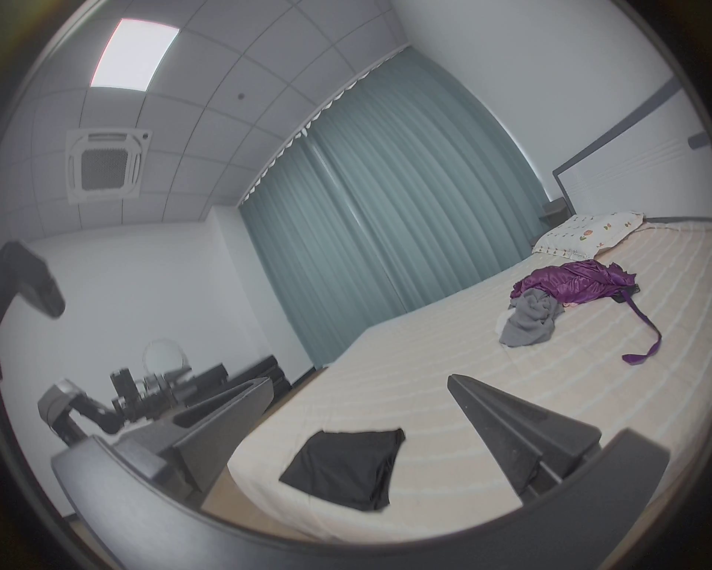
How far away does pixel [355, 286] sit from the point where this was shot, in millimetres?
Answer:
2120 millimetres, roughly.
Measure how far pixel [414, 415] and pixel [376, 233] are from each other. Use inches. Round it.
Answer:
Best guess: 66 inches.
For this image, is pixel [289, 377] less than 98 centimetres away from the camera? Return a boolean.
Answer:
false
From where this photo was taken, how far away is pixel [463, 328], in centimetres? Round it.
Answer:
I'd estimate 77 centimetres.
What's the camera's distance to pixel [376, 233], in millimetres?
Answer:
Around 1886 millimetres.
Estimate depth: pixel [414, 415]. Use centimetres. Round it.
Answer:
44 centimetres.
